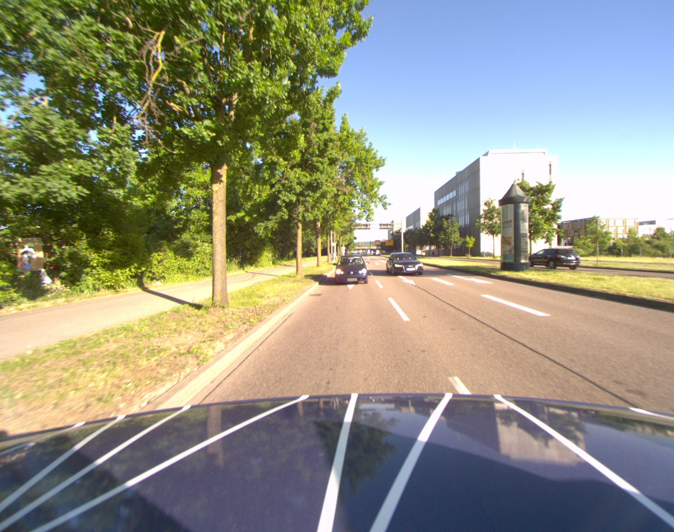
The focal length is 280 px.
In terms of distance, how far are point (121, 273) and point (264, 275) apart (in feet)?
31.9

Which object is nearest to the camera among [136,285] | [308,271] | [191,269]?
[136,285]

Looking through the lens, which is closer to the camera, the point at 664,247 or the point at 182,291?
the point at 182,291

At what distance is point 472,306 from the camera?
26.5 ft

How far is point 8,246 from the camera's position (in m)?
7.19

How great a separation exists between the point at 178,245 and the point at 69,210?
10509 millimetres

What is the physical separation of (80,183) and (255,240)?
18358 millimetres

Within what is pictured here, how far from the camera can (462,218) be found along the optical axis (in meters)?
73.9

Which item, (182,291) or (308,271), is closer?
(182,291)

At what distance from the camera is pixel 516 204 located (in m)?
15.2

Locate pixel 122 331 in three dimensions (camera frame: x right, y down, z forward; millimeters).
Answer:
(-4319, 1328, 6053)

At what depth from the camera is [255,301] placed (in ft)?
31.8

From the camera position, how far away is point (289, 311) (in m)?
8.06

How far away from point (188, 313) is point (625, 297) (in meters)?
12.1

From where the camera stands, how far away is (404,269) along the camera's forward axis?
1772 centimetres

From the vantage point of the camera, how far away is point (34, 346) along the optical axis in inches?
205

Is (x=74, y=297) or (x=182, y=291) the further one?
(x=182, y=291)

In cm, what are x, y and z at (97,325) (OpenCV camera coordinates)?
(-523, 130, 657)

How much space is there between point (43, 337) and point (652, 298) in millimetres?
13974

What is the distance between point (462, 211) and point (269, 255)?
6316 centimetres

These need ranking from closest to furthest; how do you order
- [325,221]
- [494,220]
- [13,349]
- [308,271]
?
[13,349], [308,271], [325,221], [494,220]

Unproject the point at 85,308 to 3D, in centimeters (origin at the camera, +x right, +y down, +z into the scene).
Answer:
(-688, 115, 823)

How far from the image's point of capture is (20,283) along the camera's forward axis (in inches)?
294
